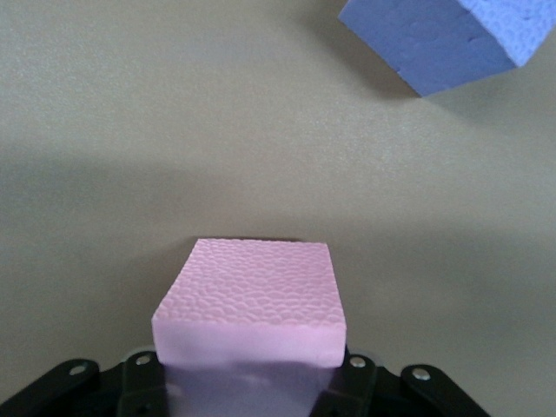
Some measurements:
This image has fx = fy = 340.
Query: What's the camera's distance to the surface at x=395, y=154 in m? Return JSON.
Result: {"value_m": 0.171}
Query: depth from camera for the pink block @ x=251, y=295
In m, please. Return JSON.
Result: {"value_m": 0.118}
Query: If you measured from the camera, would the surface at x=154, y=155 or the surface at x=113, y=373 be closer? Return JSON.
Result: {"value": "surface at x=113, y=373"}
